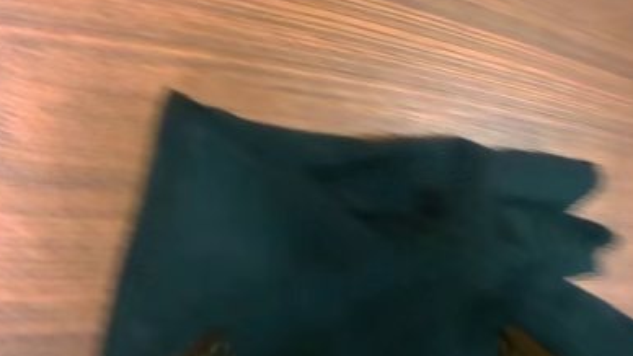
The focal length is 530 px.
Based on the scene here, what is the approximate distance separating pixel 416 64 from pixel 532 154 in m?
0.09

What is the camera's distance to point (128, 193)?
0.686 ft

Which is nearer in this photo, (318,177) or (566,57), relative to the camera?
(318,177)

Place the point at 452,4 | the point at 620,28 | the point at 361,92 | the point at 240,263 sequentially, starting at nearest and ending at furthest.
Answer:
the point at 240,263 → the point at 361,92 → the point at 452,4 → the point at 620,28

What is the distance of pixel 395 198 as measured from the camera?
0.841 feet

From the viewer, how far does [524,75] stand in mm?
289

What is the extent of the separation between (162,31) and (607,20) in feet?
0.89

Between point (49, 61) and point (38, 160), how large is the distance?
1.41 inches

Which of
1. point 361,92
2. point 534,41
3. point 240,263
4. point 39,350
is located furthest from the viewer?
point 534,41

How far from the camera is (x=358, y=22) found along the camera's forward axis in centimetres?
24.7

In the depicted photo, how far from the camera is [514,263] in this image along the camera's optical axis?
286 millimetres

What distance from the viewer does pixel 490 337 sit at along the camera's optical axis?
0.919 feet

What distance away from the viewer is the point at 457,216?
27.0 centimetres

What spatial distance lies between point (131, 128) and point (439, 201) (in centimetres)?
14.8

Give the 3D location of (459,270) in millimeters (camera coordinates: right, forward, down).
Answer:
(75, 271, 48)

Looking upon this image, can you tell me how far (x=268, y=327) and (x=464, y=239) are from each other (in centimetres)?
11.0

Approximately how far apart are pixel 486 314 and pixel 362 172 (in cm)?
10.8

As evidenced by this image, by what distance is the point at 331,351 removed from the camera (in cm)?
24.3

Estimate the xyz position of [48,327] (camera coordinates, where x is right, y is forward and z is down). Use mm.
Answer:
(-95, 199, 53)

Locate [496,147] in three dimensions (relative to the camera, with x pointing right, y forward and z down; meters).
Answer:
(0.099, 0.281, -0.016)

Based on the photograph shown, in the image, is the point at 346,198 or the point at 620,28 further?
the point at 620,28

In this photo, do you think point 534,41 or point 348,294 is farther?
point 534,41

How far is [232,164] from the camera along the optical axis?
8.84 inches
